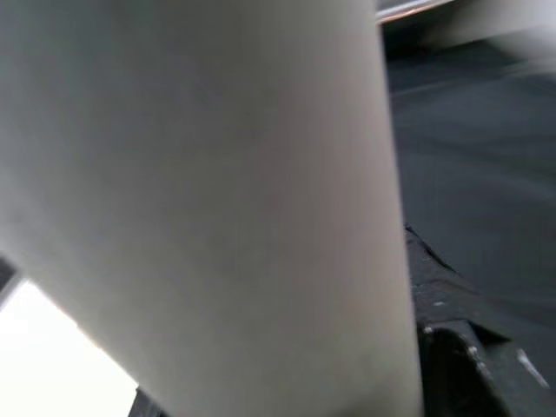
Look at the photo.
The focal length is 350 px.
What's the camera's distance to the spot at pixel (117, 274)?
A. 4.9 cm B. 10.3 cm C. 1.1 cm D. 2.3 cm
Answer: A.
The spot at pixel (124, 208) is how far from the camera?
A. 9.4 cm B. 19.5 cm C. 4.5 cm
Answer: C.
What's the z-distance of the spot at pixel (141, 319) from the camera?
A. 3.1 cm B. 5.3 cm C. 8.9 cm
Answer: B.
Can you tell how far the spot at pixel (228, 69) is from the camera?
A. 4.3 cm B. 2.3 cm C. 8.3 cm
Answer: A.
